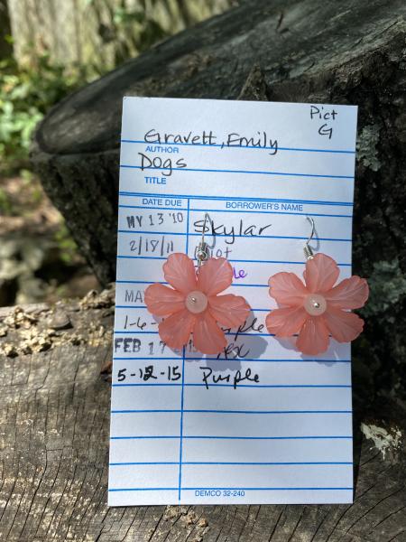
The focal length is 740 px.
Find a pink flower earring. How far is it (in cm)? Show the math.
Position in the image: (197, 302)
Endpoints: (202, 352), (206, 213)
Size in pixels = √((206 − 202)² + (352 − 213)²) = 139 px
True size ≈ 4.3 cm
Depth = focal length × true size ÷ size in pixels = 740 × 4.3 ÷ 139 = 22.9 cm
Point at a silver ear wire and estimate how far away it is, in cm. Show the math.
Position in the image: (203, 246)
Endpoints: (198, 270), (207, 212)
Size in pixels = √((207 − 198)² + (270 − 212)²) = 59 px
True size ≈ 1.8 cm
Depth = focal length × true size ÷ size in pixels = 740 × 1.8 ÷ 59 = 22.6 cm
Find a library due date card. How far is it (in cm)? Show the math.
Position in the image: (256, 242)
Endpoints: (224, 502), (235, 101)
Size in pixels = √((235 − 224)² + (502 − 101)²) = 401 px
True size ≈ 12.7 cm
Depth = focal length × true size ÷ size in pixels = 740 × 12.7 ÷ 401 = 23.4 cm
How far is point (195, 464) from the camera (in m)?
0.228
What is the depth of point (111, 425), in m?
0.228
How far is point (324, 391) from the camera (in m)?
0.233
